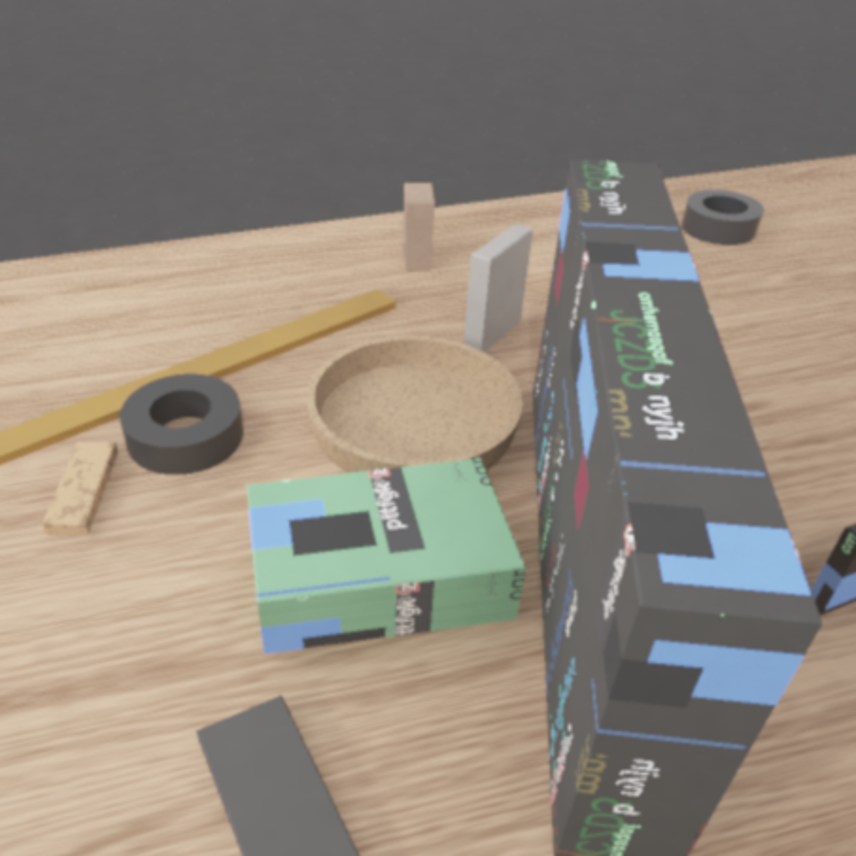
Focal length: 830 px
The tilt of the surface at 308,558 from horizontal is 0 deg.
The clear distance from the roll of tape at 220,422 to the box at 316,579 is 0.055 meters.
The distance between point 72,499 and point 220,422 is 0.081 meters.
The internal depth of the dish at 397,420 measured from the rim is 0.016 meters.
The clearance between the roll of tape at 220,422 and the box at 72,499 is 0.004 meters.
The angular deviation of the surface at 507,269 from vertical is 0 deg.
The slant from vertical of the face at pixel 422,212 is 2 deg.
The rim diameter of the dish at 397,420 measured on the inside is 0.105 meters.
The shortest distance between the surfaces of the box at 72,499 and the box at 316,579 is 0.078 meters.
